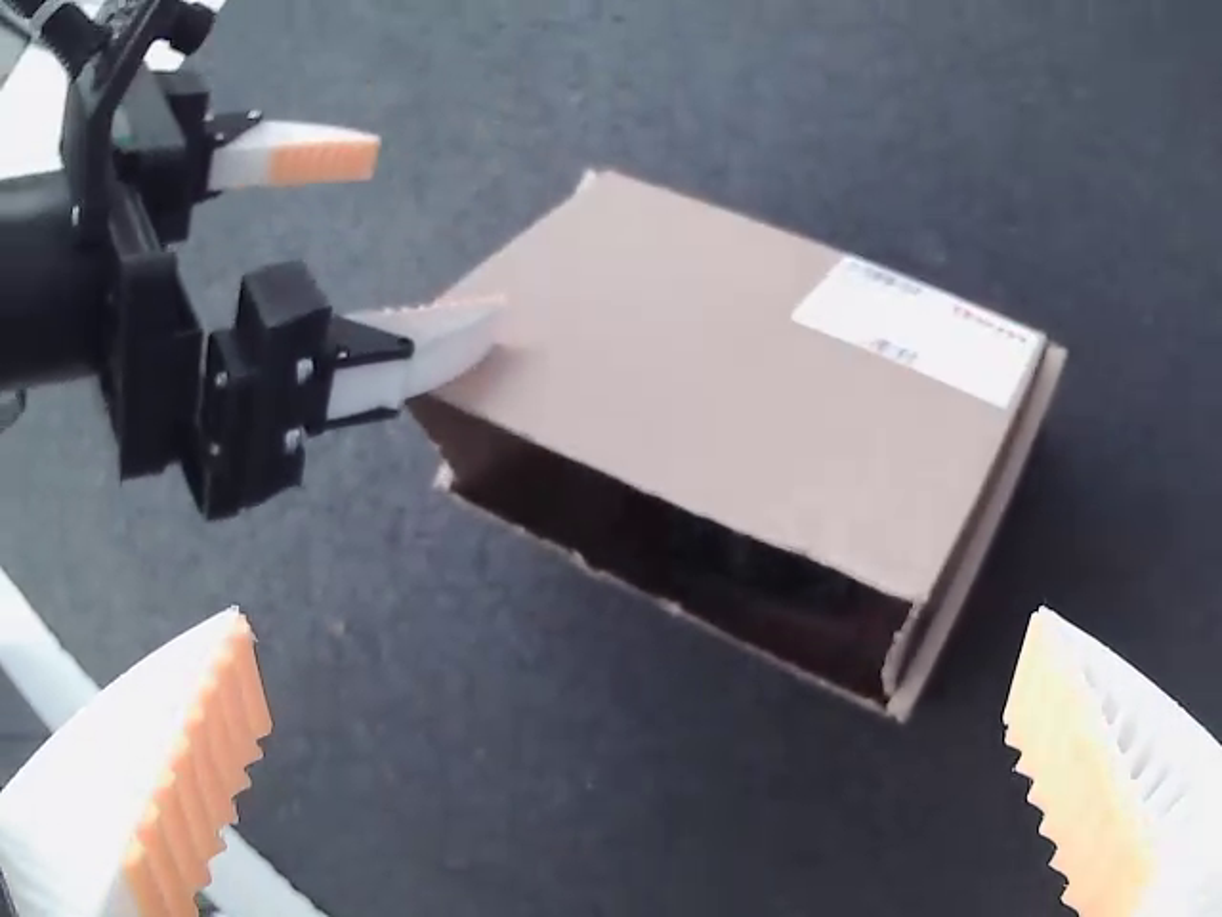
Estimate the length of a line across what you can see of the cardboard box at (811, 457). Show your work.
Actual size ≈ 16.0 cm
Edge pixels: (503, 326), (992, 535)
Size in the image = √((992 − 503)² + (535 − 326)²) = 532 px
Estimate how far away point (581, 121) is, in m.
0.47
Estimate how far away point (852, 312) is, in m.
0.31
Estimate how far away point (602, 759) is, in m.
0.41
